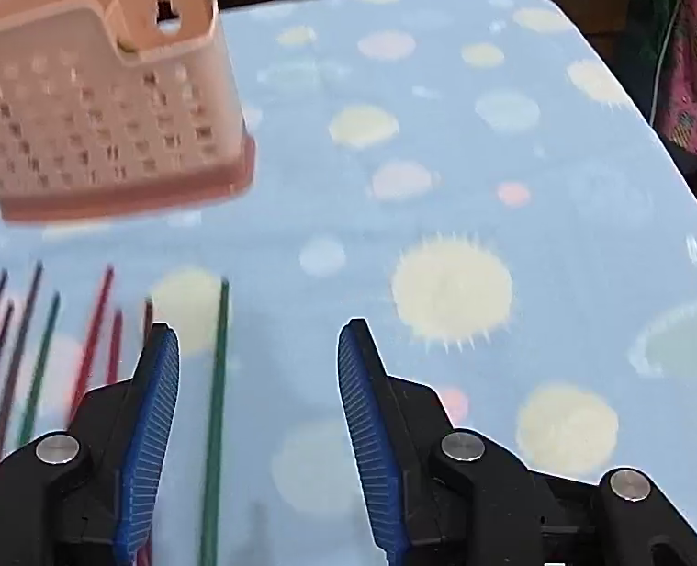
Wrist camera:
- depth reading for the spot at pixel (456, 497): 7.9 centimetres
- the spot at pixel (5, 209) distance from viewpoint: 34.1 centimetres
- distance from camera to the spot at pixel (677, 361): 24.7 centimetres
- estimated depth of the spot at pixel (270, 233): 32.2 centimetres
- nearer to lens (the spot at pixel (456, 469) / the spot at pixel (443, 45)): The spot at pixel (456, 469)
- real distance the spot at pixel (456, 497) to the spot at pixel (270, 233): 25.7 centimetres
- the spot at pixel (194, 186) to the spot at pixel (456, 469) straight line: 29.2 centimetres
